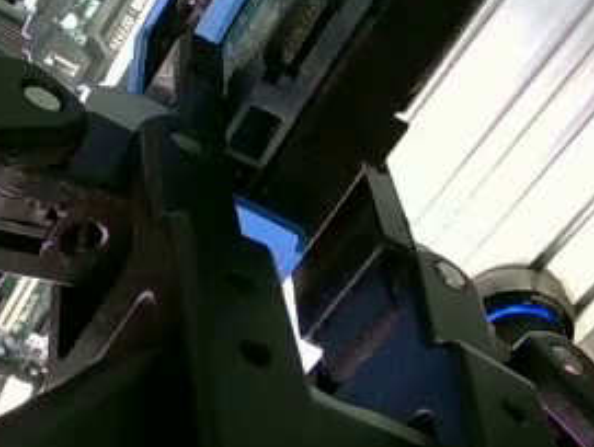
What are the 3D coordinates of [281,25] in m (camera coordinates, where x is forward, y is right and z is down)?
(0.136, -0.003, -0.031)

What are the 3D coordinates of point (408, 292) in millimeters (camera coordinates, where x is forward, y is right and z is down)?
(123, 15, 10)

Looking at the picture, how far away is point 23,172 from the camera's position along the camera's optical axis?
0.337 feet

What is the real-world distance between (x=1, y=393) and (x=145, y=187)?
0.464 metres

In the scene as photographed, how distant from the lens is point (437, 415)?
10.3 centimetres

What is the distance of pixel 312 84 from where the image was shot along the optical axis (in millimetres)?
136

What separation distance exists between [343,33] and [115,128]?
3.9 centimetres

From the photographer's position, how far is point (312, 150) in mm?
140

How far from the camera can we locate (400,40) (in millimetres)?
135

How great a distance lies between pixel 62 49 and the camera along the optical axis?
0.435 meters

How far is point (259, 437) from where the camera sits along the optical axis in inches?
2.97

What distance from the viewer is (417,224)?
51.0 cm

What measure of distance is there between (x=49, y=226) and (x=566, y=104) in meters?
0.409

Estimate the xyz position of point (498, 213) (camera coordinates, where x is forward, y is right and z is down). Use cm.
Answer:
(50.7, 11.3, -0.6)

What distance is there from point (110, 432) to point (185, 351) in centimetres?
1.0

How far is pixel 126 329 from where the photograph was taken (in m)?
0.098
